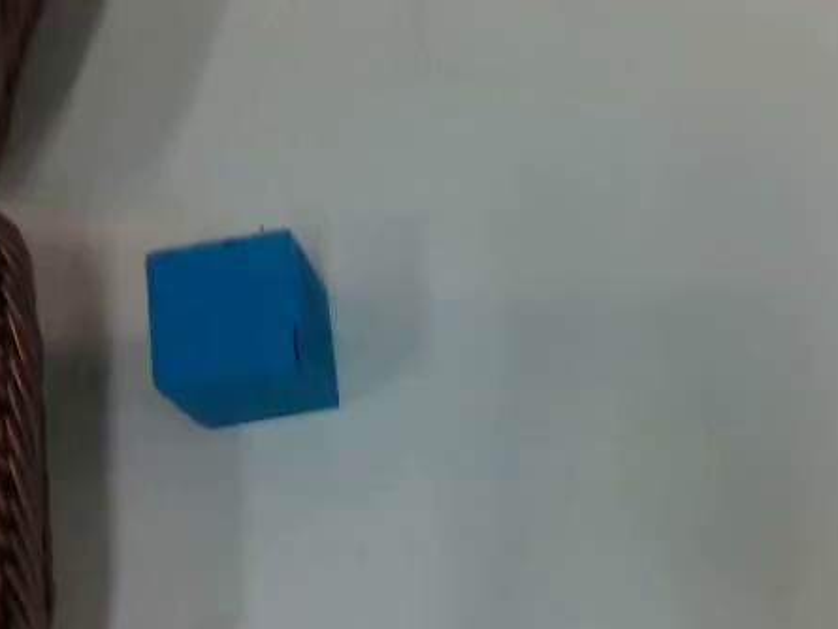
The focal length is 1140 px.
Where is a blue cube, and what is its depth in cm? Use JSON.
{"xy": [238, 307], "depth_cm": 37.9}
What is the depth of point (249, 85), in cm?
46.2
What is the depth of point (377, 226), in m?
0.439
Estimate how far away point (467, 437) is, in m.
0.411
